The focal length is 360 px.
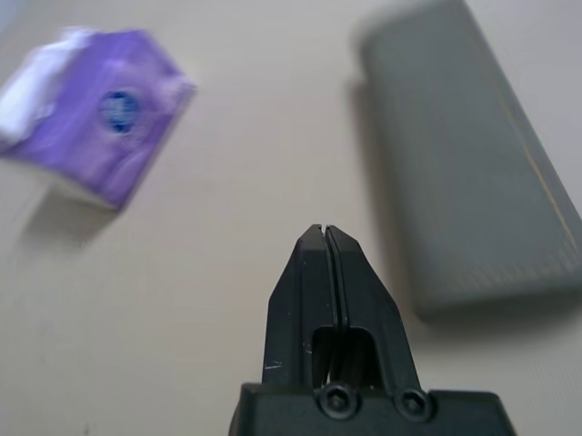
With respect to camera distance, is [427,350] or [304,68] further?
[304,68]

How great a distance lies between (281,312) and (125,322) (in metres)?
0.166

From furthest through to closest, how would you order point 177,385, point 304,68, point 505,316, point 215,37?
1. point 215,37
2. point 304,68
3. point 177,385
4. point 505,316

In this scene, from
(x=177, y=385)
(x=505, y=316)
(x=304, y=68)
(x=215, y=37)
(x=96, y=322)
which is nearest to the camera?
(x=505, y=316)

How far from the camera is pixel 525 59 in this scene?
0.184m

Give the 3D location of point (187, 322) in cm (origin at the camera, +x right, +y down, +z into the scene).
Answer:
(-5.7, 5.6, 19.5)

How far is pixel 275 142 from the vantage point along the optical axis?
9.13 inches

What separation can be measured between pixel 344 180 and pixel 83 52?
0.222 metres

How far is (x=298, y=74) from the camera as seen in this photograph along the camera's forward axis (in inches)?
9.98

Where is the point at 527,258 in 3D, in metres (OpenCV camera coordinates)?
(0.080, 0.013, 0.119)

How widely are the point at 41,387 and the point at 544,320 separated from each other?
0.885 ft

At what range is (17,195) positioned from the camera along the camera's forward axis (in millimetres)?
345

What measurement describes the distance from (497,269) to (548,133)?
85mm

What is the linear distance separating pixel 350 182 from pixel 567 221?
98 millimetres

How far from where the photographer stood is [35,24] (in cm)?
60.9

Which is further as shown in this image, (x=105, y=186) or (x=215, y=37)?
(x=215, y=37)

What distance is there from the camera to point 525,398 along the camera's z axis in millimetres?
123

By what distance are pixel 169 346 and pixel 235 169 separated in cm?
11.5

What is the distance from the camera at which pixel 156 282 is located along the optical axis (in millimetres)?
218

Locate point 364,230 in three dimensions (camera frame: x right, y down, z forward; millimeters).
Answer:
(36, 5, 177)

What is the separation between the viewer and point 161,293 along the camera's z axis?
212 millimetres

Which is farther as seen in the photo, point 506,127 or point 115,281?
point 115,281

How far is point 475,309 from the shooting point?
0.135m
